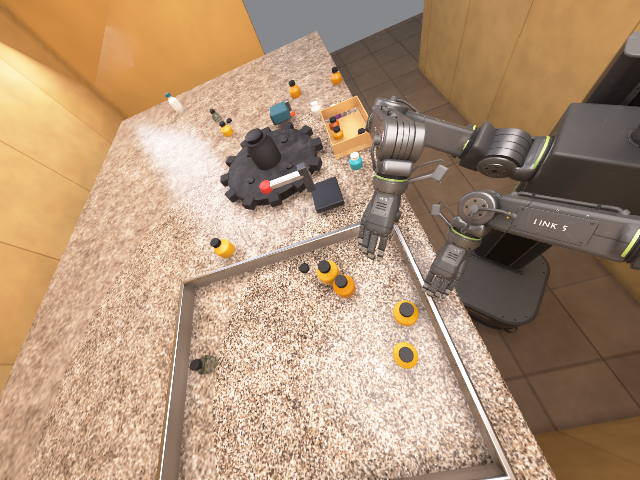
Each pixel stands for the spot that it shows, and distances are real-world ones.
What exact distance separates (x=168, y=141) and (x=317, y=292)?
4.920 ft

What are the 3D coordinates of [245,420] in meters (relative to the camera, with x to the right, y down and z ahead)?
(-0.205, 0.496, 0.624)

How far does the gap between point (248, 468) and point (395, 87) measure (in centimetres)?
313.8

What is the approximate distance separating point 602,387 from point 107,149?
345.6 centimetres

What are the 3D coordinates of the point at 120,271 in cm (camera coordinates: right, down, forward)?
(-91.8, 14.5, 104.5)

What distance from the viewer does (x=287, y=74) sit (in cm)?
147.2

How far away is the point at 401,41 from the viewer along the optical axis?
9.489ft

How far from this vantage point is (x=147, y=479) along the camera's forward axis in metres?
0.624

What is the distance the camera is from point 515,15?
1.306 metres

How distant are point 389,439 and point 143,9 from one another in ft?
8.854

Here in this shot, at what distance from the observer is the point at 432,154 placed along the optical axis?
1.948 metres

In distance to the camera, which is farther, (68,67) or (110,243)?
(68,67)

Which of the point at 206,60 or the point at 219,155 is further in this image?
the point at 206,60

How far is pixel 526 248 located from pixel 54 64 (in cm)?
319.2

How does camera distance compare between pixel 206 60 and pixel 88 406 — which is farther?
pixel 206 60

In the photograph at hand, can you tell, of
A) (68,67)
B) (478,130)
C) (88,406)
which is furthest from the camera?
(68,67)

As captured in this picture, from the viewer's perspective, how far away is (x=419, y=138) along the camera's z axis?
36.5 centimetres

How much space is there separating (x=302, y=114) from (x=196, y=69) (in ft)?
4.595

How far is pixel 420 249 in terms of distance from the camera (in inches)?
27.86

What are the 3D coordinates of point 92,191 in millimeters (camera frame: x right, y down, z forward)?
(-1477, -315, 1474)

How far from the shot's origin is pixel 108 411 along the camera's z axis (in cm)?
74.6

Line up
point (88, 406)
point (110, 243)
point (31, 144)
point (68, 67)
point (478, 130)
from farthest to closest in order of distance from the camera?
point (68, 67)
point (31, 144)
point (110, 243)
point (88, 406)
point (478, 130)

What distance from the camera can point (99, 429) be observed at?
72.7cm
